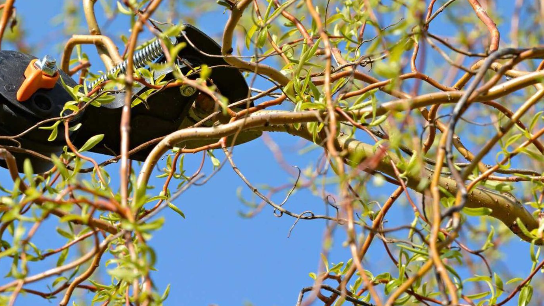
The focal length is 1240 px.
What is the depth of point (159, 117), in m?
1.020
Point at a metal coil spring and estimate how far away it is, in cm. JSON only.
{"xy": [138, 62], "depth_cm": 101.4}
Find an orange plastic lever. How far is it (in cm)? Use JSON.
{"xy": [34, 81], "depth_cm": 98.2}
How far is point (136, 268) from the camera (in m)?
0.757
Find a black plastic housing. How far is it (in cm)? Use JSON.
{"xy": [103, 115], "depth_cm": 101.9}
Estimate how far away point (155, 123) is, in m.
1.023
